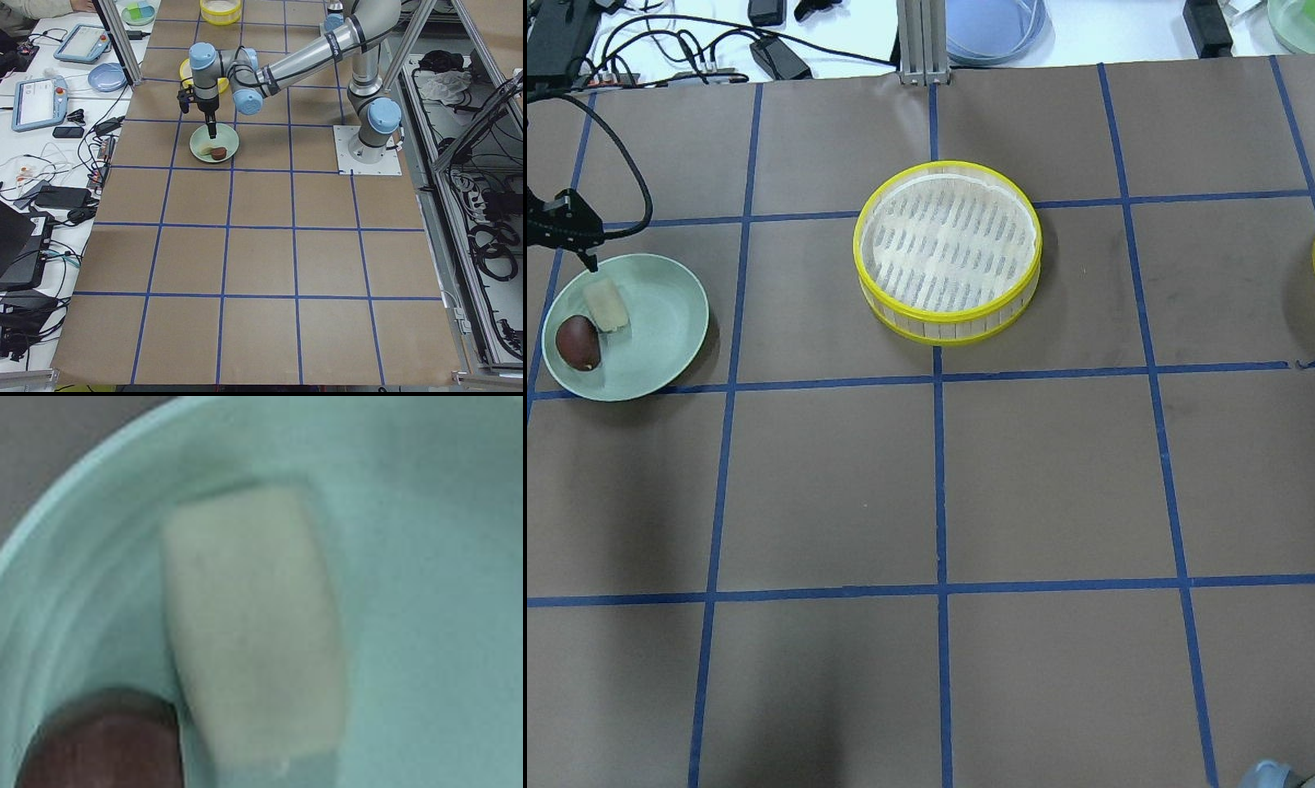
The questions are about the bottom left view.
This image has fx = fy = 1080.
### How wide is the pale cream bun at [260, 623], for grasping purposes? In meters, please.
0.041 meters.

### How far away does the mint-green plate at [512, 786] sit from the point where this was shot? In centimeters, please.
27.2 centimeters.

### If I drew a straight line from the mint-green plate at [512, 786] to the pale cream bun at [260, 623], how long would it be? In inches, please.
3.1 inches.

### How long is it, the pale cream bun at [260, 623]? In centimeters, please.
6.8 centimeters.

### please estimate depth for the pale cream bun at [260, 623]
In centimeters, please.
26.0 centimeters.

